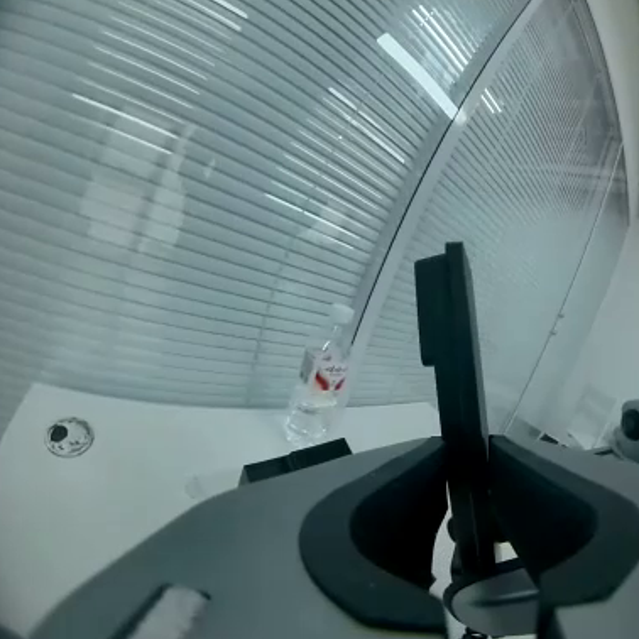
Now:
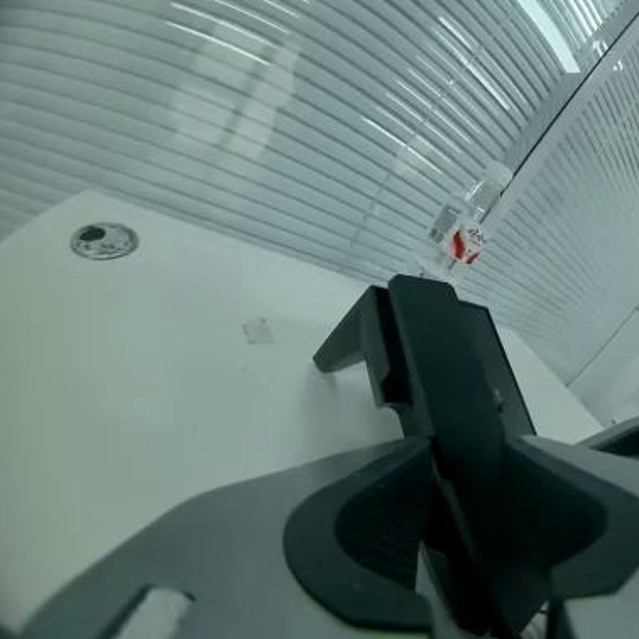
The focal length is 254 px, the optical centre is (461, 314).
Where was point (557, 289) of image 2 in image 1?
hidden
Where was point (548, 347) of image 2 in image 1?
hidden
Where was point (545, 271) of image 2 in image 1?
hidden
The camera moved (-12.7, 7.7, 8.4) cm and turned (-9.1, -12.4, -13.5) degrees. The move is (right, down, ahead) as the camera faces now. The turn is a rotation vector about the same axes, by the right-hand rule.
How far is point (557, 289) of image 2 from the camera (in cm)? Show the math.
Same point in image 1: hidden, so can't triangulate
Estimated depth ≈ 70.8 cm
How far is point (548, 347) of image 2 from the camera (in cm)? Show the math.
Same point in image 1: hidden, so can't triangulate
Estimated depth ≈ 89.8 cm
